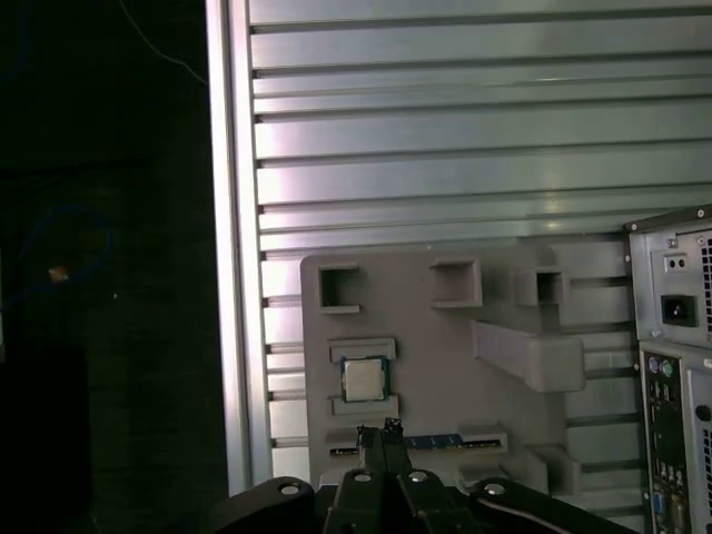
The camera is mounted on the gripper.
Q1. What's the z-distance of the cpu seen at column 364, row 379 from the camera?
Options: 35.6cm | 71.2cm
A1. 35.6cm

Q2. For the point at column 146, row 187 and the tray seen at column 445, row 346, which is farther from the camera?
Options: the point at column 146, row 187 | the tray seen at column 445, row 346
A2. the point at column 146, row 187

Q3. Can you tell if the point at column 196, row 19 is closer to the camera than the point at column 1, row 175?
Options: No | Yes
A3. No

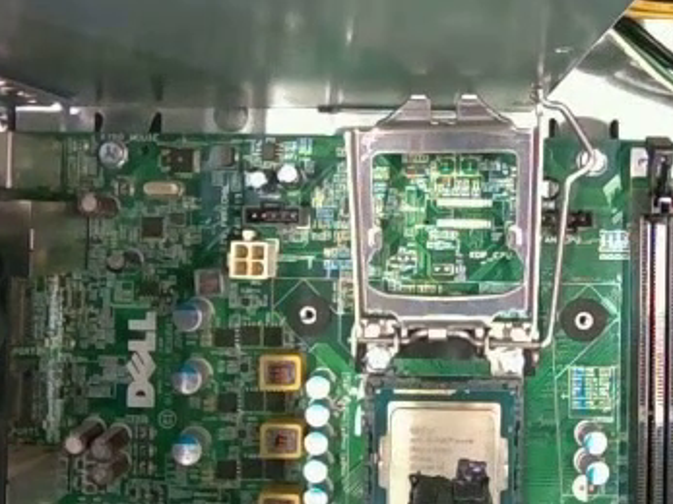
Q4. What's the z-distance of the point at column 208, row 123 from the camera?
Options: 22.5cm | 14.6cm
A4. 22.5cm

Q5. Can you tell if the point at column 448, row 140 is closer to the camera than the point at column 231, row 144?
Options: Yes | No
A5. Yes

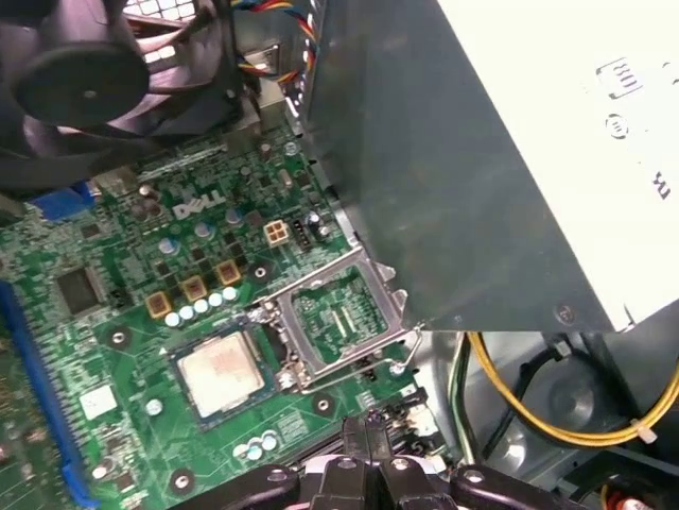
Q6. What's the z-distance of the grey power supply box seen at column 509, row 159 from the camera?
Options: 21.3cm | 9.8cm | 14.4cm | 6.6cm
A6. 9.8cm

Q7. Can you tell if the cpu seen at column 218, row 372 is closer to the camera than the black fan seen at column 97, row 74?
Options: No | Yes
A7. No

